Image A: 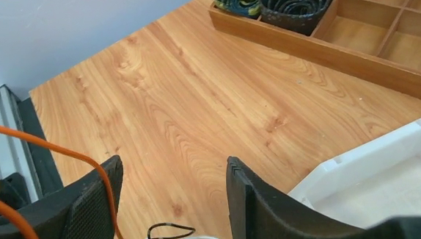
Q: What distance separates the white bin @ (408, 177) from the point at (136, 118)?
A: about 35.1 centimeters
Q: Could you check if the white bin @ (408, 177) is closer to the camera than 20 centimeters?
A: nope
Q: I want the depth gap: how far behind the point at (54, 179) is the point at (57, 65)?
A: about 14.9 centimeters
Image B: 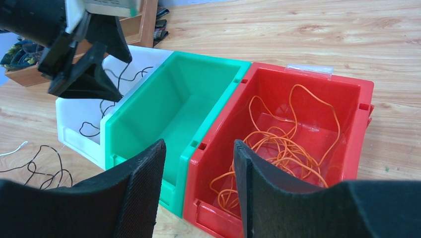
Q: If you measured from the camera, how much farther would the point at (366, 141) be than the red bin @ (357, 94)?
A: about 4.4 centimeters
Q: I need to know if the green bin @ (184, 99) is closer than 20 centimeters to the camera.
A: nope
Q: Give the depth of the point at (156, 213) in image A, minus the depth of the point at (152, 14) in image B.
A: -13.7 centimeters
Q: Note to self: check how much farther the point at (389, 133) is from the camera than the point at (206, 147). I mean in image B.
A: about 4.8 centimeters
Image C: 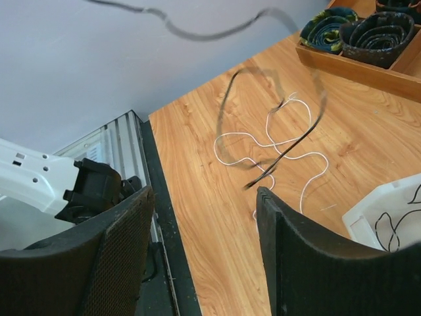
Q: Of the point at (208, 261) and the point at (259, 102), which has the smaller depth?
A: the point at (208, 261)
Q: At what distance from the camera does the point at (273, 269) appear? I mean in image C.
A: about 10.3 centimeters
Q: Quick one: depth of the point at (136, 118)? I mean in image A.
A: about 46.7 centimeters
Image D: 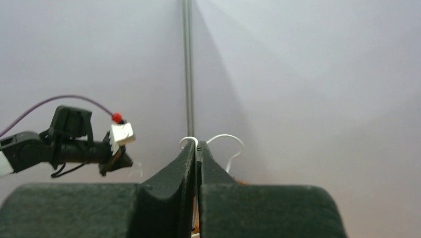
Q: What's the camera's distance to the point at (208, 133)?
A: about 107.9 centimeters
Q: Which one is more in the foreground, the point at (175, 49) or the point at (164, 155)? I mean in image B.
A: the point at (164, 155)
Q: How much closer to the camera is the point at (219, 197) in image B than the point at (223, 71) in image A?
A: 28.6 centimeters
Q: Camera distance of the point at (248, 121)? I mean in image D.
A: about 89.2 centimeters
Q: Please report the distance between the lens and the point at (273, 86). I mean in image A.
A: about 46.5 centimeters
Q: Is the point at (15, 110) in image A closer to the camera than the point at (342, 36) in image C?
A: nope
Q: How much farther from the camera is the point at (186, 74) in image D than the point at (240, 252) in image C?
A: 68.4 centimeters
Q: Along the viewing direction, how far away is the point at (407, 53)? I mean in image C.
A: about 40.6 centimeters
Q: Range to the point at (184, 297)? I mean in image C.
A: about 38.8 centimeters
